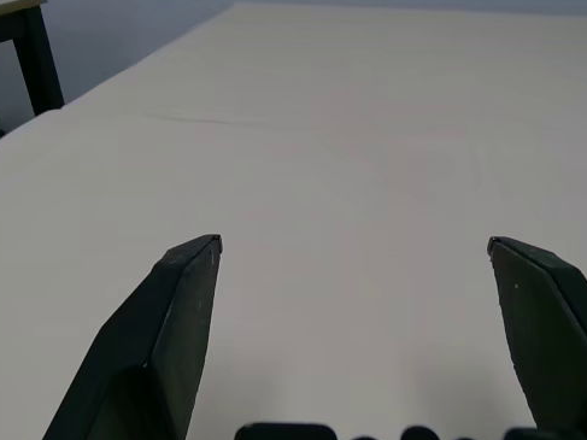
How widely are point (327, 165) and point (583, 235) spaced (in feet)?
0.549

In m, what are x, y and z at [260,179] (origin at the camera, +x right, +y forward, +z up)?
(-0.022, 0.323, 0.027)

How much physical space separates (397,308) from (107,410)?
6.22 inches

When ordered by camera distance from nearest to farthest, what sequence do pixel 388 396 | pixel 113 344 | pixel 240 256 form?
pixel 113 344, pixel 388 396, pixel 240 256

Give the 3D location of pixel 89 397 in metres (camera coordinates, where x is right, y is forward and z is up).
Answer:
(-0.030, 0.073, -0.027)

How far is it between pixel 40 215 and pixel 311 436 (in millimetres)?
273

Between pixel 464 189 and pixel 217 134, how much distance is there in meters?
0.201

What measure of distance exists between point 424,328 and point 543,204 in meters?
0.144

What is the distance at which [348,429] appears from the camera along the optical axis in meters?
0.162

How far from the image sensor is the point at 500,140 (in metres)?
0.376

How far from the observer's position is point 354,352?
0.191 meters

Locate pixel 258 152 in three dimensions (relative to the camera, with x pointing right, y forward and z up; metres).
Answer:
(-0.026, 0.360, 0.051)

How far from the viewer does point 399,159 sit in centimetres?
34.7

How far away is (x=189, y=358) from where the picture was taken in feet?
0.325

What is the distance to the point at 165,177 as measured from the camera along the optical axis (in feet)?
1.070

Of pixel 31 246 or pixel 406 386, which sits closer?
pixel 406 386

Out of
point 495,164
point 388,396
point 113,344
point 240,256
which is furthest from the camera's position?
point 495,164

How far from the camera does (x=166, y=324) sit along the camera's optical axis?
0.088 metres

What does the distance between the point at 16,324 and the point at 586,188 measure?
0.334 meters

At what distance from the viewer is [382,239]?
25.9 cm

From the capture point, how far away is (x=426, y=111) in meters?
0.436

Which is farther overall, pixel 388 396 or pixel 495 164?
pixel 495 164

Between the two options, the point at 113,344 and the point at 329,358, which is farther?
the point at 329,358
